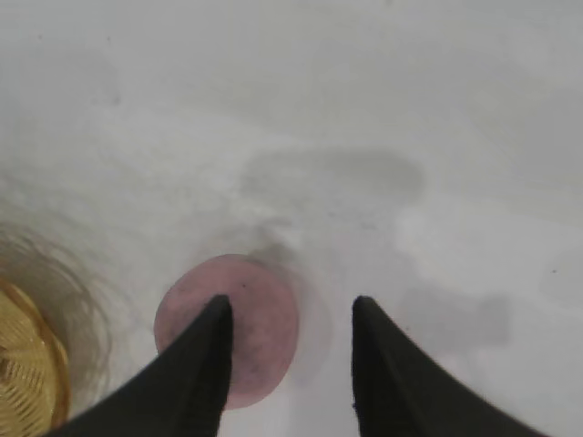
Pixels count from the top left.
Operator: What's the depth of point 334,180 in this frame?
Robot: 0.213 metres
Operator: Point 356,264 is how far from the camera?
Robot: 0.211 metres
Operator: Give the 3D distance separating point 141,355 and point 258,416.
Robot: 0.061 metres
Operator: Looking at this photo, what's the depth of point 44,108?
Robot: 0.229 metres
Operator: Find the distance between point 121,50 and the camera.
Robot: 0.226 metres
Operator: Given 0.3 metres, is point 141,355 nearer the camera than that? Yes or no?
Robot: yes
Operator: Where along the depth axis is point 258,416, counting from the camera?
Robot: 0.215 metres
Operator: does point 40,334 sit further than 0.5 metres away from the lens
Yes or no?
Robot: no
